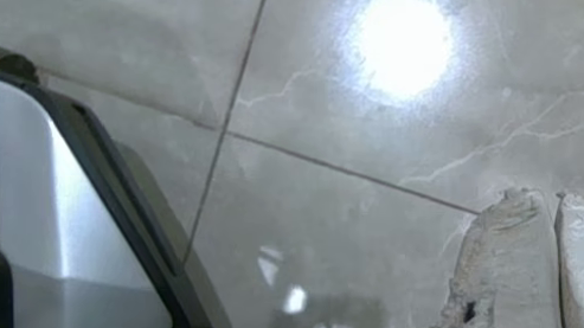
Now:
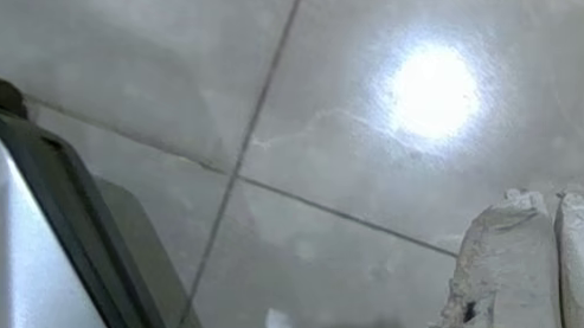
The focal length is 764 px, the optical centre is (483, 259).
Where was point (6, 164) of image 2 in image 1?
[49, 127]
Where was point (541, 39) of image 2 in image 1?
[489, 1]
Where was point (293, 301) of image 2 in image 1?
[280, 239]
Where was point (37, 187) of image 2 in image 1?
[73, 145]
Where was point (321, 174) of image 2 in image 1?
[299, 127]
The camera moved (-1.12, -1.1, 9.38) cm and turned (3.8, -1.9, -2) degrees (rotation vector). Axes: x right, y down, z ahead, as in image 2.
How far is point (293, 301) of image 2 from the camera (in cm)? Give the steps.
Same point in image 1: (280, 239)
Lens distortion: small
Corrected for the turn = (280, 239) rotated by (-3.8, 1.9, 2) degrees = (307, 283)
Parallax in y = 283 - 301 = -18 px
Pixels from centre = 283 - 259 = 24 px
Depth = (focal length * move down - pixels from centre * move ahead) / parallax = (764 * (-1.1) - 24 * 9.38) / (-18) = (-840.4 - 225.12) / (-18) = -1065.52 / (-18) = 59.2 cm
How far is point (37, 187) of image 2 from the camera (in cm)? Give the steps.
Same point in image 1: (73, 145)
Lens distortion: small
Corrected for the turn = (73, 145) rotated by (-3.8, 1.9, 2) degrees = (111, 184)
Parallax in x = 111 - 37 = 74 px
Pixels from centre = 111 - 483 = -372 px
Depth = (focal length * move right - pixels from centre * move ahead) / parallax = (764 * (-1.12) - (-372) * 9.38) / 74 = (-855.68 - (-3489.36)) / 74 = 2633.68 / 74 = 35.6 cm
